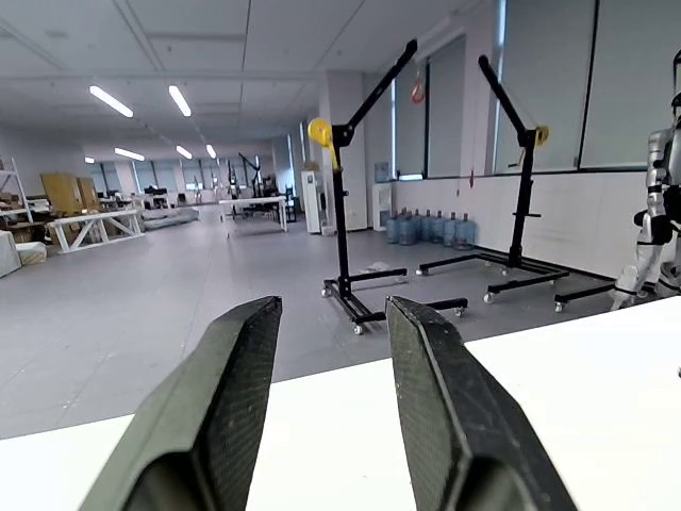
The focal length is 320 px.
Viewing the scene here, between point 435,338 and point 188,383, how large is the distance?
51 mm

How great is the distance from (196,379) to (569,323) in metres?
0.733

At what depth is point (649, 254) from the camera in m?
1.656

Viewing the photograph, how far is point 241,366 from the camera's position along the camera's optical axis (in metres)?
0.067

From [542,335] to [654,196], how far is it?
1.632 meters

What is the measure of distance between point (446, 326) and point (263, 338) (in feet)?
0.147

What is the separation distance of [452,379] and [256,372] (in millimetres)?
44

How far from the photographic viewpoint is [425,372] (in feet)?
0.218

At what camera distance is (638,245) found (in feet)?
5.552

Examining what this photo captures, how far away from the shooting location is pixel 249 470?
2.82 inches

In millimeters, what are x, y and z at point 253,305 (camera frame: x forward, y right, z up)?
(84, -23, -7)

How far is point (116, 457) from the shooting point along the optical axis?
2.02 inches

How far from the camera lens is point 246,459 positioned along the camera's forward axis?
0.070m

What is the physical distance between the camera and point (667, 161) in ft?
4.956

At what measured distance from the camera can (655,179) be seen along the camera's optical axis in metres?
1.559

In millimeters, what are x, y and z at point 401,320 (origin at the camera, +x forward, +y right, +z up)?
(83, 16, -11)

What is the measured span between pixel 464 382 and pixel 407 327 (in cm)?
2.1

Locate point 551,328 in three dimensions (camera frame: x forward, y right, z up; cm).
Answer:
(60.8, 39.7, -9.3)
